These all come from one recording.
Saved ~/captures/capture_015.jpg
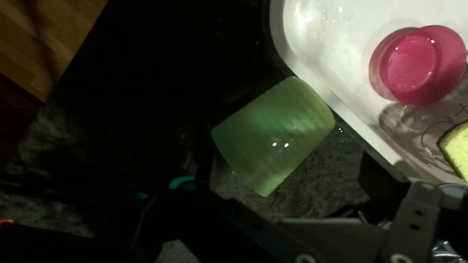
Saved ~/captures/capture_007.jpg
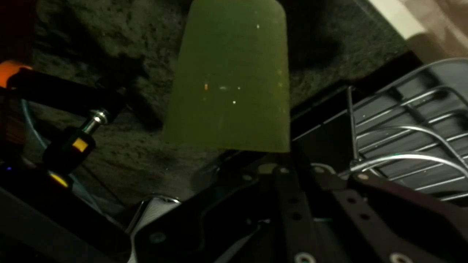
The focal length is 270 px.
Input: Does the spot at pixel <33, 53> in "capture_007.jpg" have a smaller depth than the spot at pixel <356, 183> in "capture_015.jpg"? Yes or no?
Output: no
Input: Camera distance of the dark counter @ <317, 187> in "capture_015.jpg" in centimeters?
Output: 29.2
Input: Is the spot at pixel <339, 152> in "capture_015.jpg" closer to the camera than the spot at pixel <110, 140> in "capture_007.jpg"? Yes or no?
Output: yes
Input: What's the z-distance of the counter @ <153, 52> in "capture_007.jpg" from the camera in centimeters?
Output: 31.5
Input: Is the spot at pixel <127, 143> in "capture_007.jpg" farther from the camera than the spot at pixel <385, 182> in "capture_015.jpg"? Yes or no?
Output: yes
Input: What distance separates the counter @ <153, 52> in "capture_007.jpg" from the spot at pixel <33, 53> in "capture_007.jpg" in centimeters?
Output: 18.8
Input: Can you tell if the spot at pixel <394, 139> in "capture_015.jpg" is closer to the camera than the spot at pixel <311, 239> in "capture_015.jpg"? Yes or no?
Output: no
